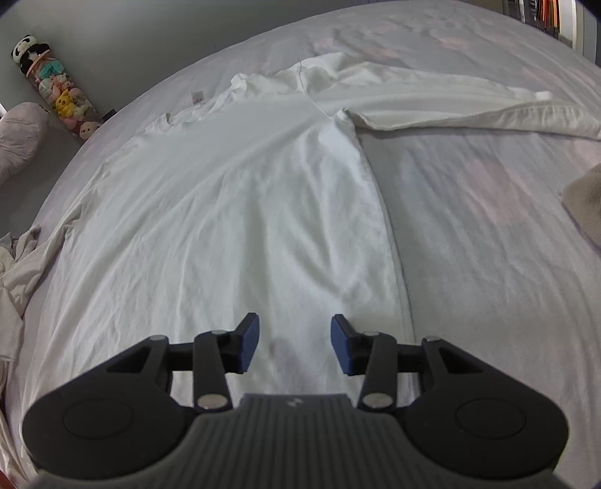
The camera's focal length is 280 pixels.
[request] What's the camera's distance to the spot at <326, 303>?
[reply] 18.4 centimetres
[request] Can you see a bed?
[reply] yes
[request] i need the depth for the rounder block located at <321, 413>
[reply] I can't see the rounder block here.
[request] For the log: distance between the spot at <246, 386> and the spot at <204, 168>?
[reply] 23.4 centimetres
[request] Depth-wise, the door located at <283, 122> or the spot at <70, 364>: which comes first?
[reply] I can't tell, because I don't see any door.
